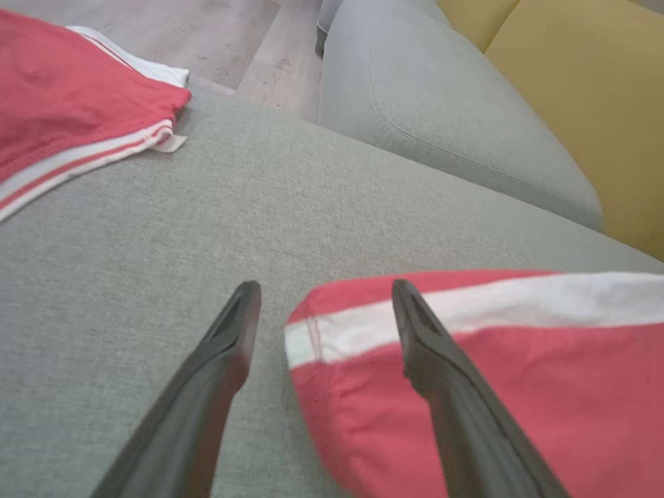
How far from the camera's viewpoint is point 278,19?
177.7cm

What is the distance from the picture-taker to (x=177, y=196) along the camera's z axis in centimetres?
21.4

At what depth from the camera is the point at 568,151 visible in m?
0.89

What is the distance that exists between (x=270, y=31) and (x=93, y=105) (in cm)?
168.1

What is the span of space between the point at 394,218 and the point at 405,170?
0.363 ft

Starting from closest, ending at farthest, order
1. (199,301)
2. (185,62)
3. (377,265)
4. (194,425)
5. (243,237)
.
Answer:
(194,425) → (199,301) → (243,237) → (377,265) → (185,62)

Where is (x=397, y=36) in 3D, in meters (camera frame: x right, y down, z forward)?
(0.164, -0.535, 0.867)

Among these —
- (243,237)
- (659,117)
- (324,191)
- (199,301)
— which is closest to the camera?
(199,301)

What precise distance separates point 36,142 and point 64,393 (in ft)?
0.46

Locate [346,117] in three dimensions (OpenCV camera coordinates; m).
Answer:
(0.027, -0.250, 0.655)

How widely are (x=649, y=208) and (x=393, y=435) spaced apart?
81.9 cm

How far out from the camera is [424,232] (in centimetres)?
28.6

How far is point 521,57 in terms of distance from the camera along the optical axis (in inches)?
47.12

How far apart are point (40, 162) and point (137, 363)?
13.0 centimetres

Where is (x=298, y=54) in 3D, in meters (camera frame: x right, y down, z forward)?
(-0.152, -0.878, 1.555)

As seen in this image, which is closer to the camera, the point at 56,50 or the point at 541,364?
the point at 541,364

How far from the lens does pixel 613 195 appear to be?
73.9 centimetres

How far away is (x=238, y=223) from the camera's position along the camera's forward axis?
8.55 inches

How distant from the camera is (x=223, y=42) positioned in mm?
1328

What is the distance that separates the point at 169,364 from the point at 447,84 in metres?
0.75

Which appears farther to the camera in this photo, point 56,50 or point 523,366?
point 56,50

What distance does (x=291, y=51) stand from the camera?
1.54 metres

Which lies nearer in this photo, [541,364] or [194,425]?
[194,425]
